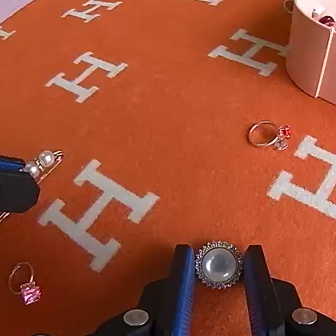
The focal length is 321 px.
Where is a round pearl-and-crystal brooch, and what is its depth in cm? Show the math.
Location: (219, 265)
Endpoints: (218, 241), (218, 288)
Size in the image = 288 - 241 = 47 px
Actual size: about 1.9 cm
Distance from the camera = focal length * actual size / size in the image = 321 * 1.9 / 47 = 13.0 cm
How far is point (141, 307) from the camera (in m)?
0.086
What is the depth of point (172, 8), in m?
0.253
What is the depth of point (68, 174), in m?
0.158
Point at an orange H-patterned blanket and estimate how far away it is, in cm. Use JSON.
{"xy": [151, 112], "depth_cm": 18.0}
